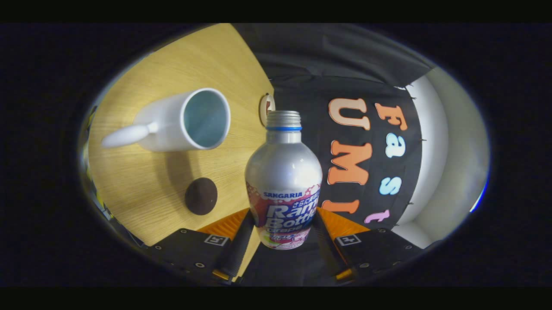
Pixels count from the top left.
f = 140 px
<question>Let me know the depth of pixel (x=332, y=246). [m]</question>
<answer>Around 0.070 m</answer>
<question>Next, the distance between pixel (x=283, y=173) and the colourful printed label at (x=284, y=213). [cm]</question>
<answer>Around 4.0 cm</answer>
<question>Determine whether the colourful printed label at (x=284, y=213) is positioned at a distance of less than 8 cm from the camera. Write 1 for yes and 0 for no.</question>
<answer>0</answer>
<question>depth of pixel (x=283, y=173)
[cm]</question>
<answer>Around 9.3 cm</answer>
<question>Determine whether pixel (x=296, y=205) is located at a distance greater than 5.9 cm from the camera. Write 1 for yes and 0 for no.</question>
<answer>1</answer>
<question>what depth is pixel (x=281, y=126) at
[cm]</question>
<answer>Around 9.7 cm</answer>
